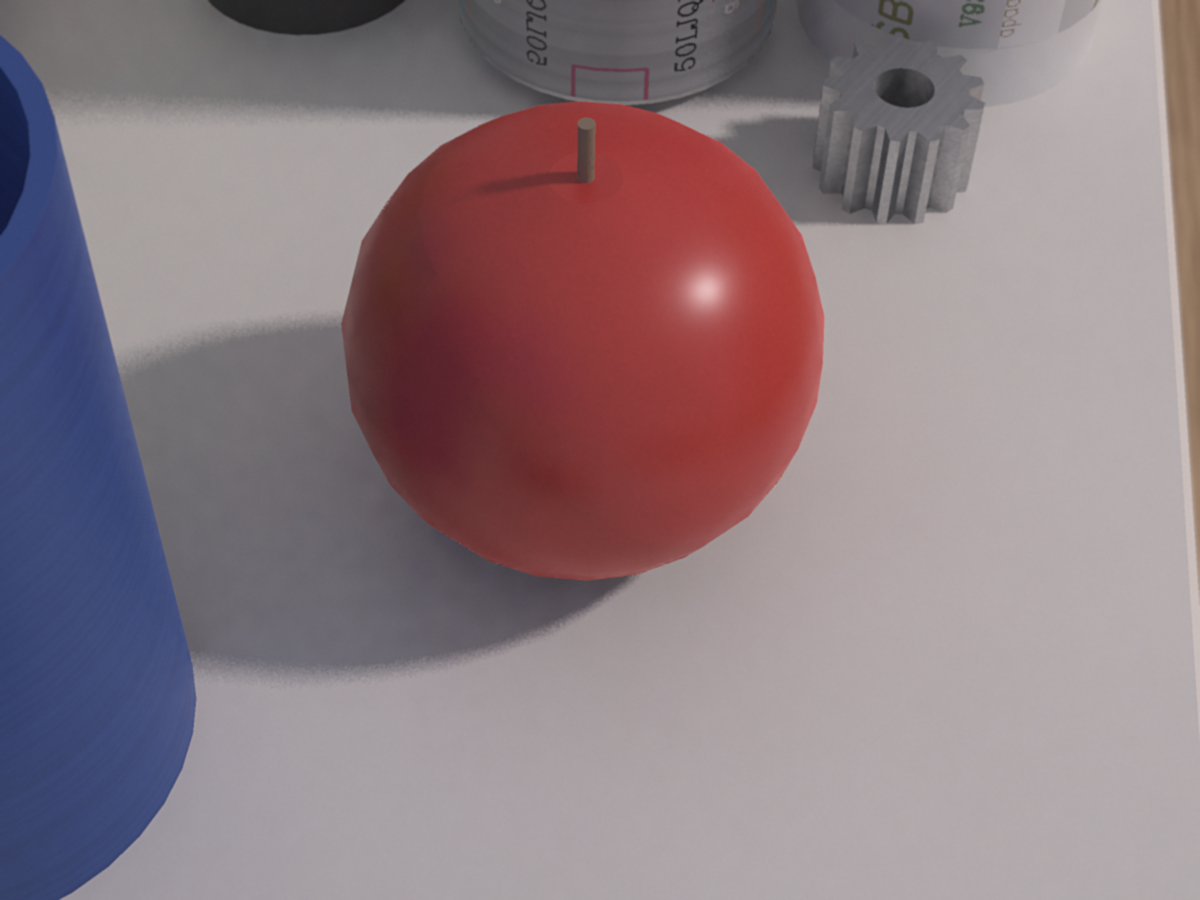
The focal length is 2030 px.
Question: Depth order question: does the spot at 790,583 come after the spot at 6,64 going away from the camera? Yes or no?
Answer: Yes.

Question: What's the depth of the gear seen at 897,129 in this frame?
Answer: ~371 mm.

Question: Give me the depth of the spot at 191,568.
Answer: ~331 mm.

